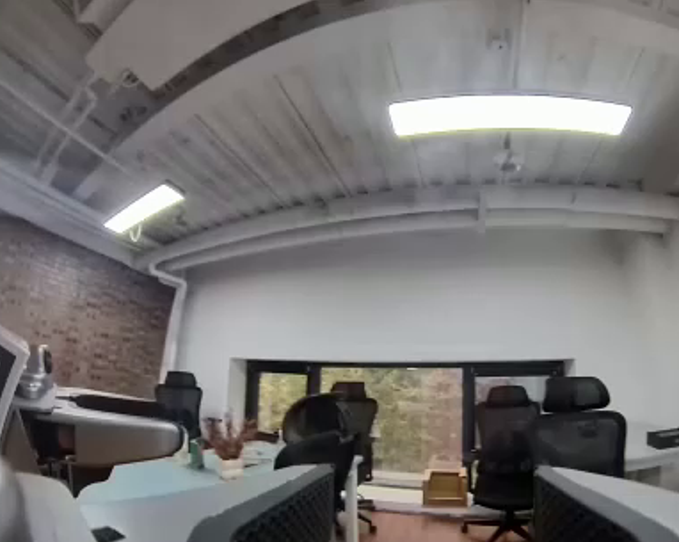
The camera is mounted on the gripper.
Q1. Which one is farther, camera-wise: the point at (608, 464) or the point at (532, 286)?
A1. The point at (532, 286) is deeper.

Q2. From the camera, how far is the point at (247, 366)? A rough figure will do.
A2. It's roughly 2.9 m from the lens.

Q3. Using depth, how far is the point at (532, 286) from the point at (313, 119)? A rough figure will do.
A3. It comes to 2.0 m.

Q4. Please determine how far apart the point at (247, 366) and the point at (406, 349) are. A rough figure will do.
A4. 1.8 m or so.

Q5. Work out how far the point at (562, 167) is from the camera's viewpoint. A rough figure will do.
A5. Depth: 1.5 m.

